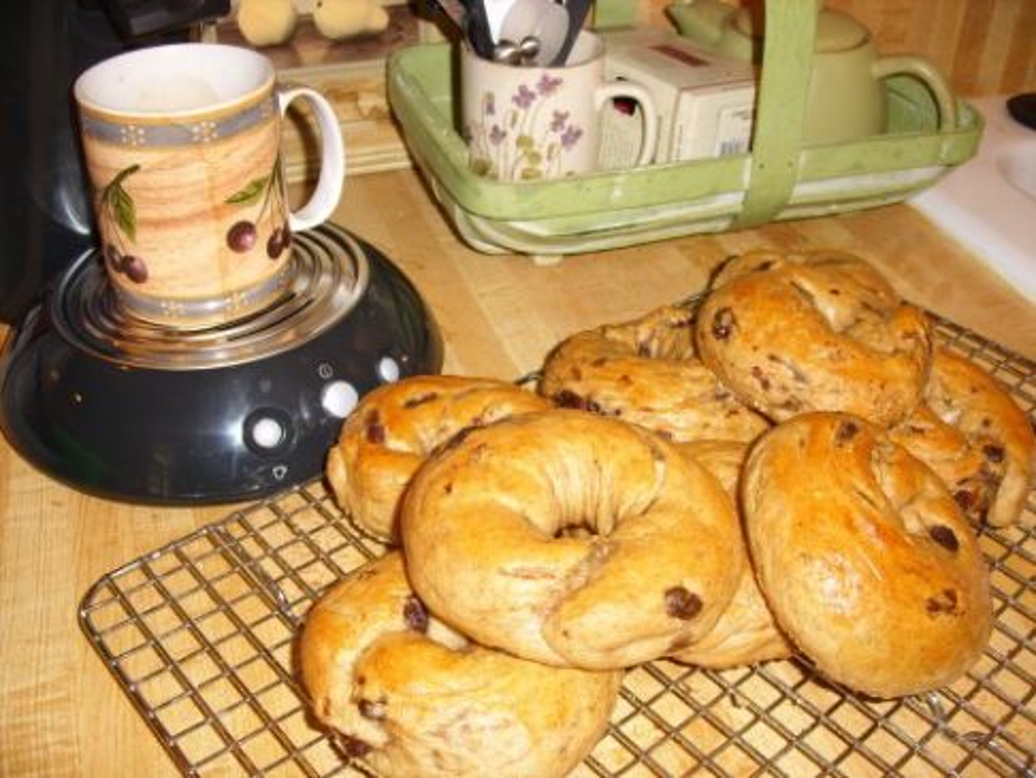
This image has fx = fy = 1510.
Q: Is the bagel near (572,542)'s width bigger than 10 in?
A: No.
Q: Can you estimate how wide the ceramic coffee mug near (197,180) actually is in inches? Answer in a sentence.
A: The span of the ceramic coffee mug near (197,180) from edge to edge is 3.9 in.
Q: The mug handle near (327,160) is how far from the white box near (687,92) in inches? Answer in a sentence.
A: The mug handle near (327,160) lies at a distance from the white box near (687,92) of about 8.0 in.
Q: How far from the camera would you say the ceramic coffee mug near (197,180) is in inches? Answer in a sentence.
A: Relative to the camera, the ceramic coffee mug near (197,180) sits at a depth of 22.9 in.
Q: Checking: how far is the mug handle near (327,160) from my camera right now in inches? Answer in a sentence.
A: The distance from the camera to the mug handle near (327,160) is 25.6 in.
